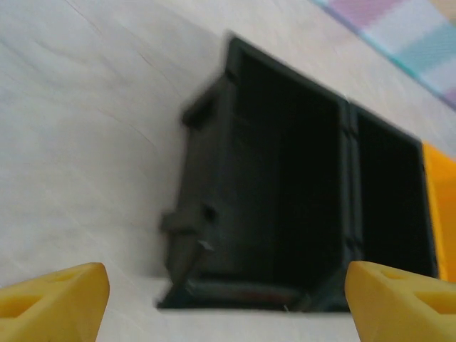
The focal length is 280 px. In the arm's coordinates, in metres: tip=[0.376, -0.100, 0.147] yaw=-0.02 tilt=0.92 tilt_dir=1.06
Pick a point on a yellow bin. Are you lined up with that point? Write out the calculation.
Yellow bin: at (440, 167)
Where the gripper would land if it went straight down: (129, 270)
Gap right in the picture ~ 0.349 m
Gap up in the picture ~ 0.117 m
Picture right, in the arm's axes = (cos(yaw), sin(yaw)) = (cos(-0.02), sin(-0.02)) = (1.000, -0.020)
Picture up, in the arm's axes = (-sin(yaw), cos(yaw)) = (0.020, 1.000)
Move = gap right * picture right + gap up * picture up = 0.349 * (1.000, -0.020) + 0.117 * (0.020, 1.000) = (0.351, 0.110) m
Target = tip + move = (0.376, -0.100) + (0.351, 0.110) = (0.727, 0.010) m
Distance to move = sqrt(0.351**2 + 0.110**2) = 0.368 m
Lined up (within 0.02 m)? 0.368 >= 0.02, so no
